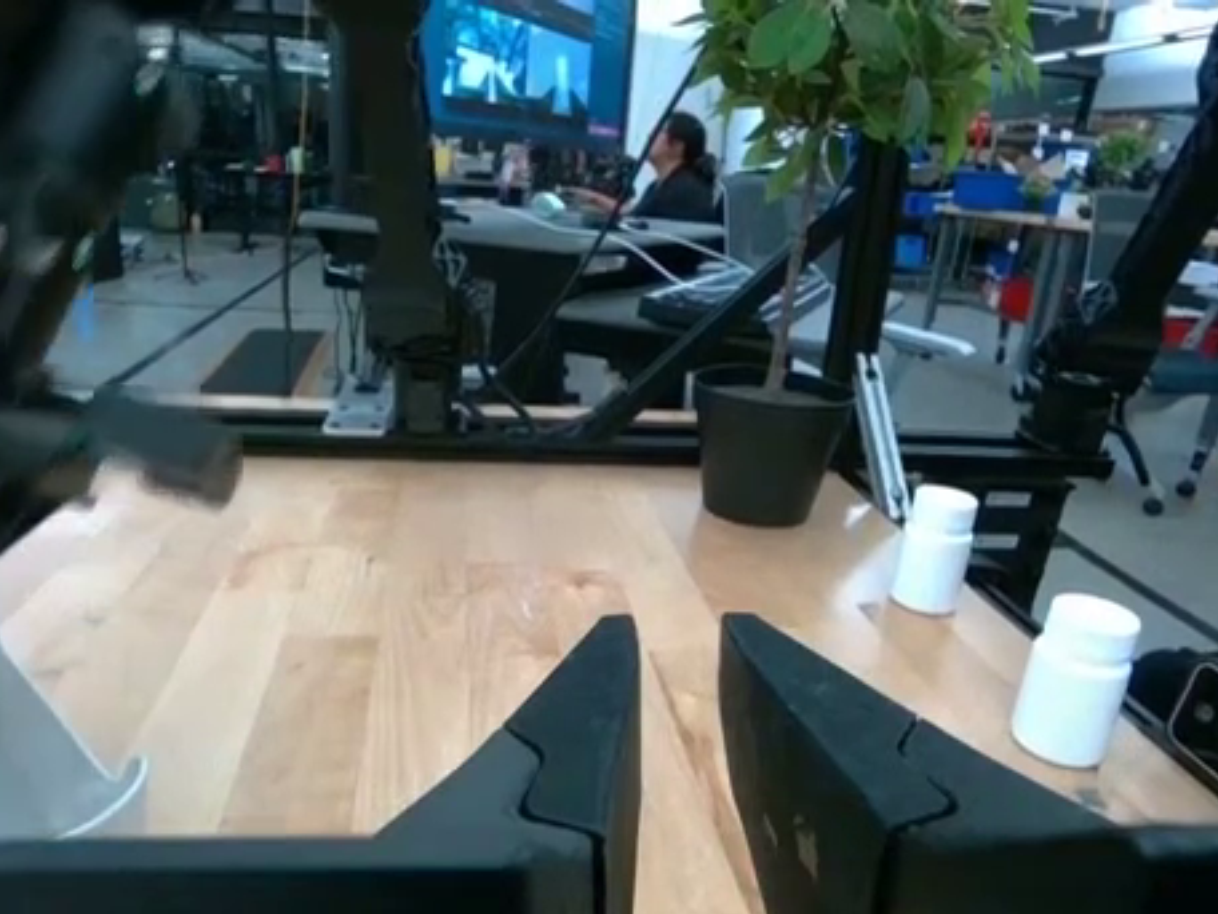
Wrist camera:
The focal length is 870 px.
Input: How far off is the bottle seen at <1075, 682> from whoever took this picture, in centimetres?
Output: 38.3 centimetres
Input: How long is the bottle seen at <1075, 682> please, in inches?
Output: 3.2 inches
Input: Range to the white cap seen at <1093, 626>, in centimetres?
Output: 37.7 centimetres
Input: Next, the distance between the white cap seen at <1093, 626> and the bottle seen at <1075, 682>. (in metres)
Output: 0.027 metres
